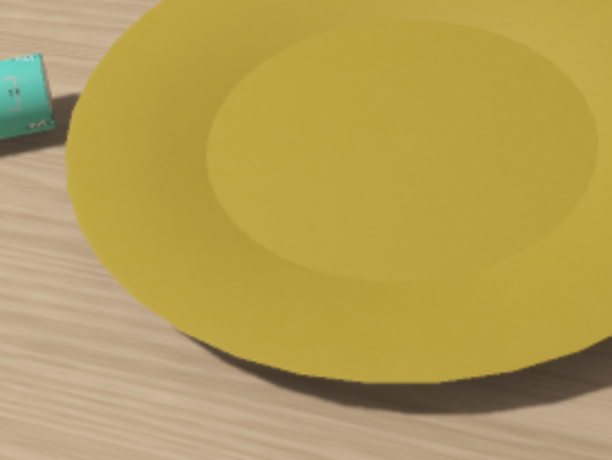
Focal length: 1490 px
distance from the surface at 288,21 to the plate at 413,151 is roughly 0.099 m
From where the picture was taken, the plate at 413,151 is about 0.603 m away.
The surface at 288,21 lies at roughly 0.662 m from the camera.
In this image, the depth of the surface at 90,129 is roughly 0.611 m.
